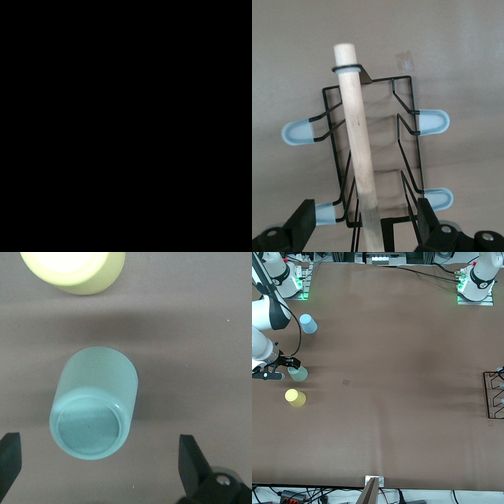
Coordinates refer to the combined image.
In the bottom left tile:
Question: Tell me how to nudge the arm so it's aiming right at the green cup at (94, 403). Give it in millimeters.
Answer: left by 6 mm; up by 17 mm

